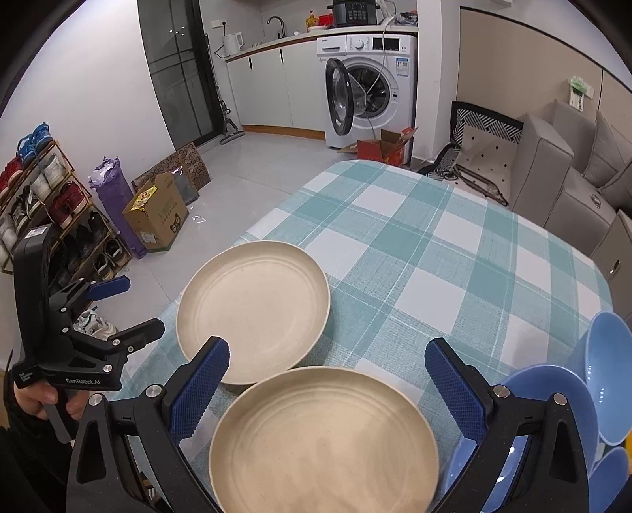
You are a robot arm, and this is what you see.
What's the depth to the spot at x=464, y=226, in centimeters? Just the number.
35.9
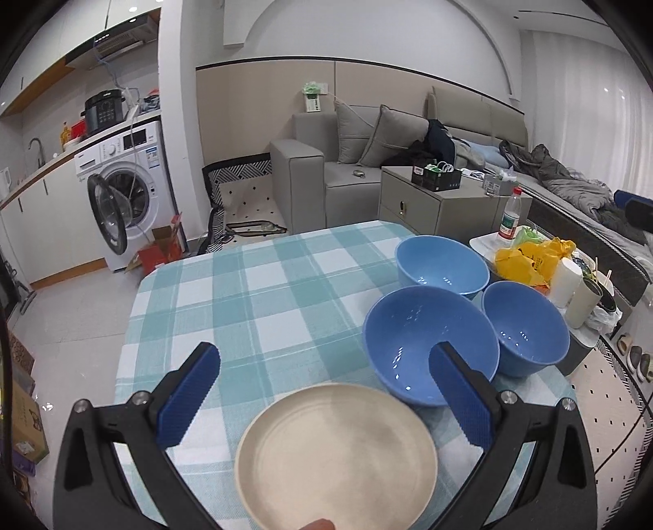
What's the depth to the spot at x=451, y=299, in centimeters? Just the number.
30.7
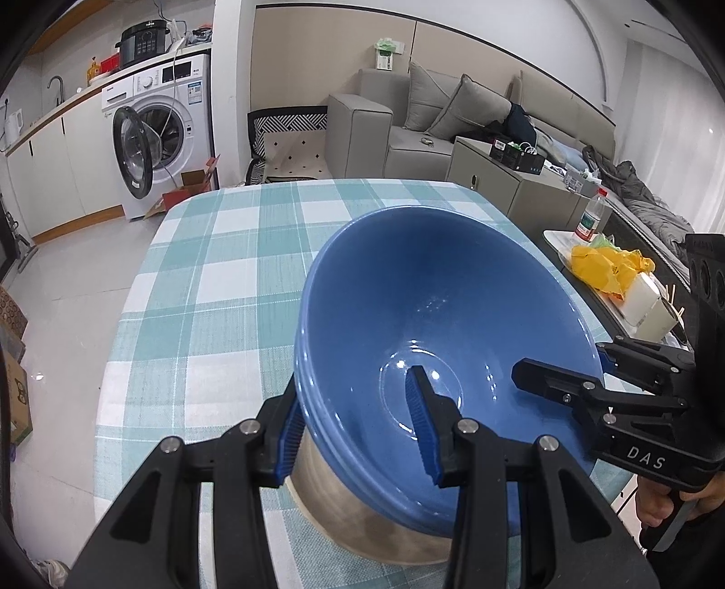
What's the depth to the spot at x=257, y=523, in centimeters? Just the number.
4.4
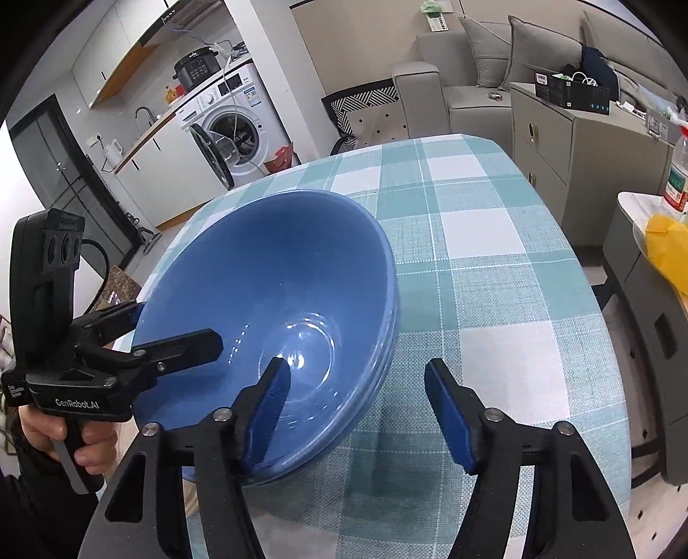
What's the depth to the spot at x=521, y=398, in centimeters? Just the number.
14.0
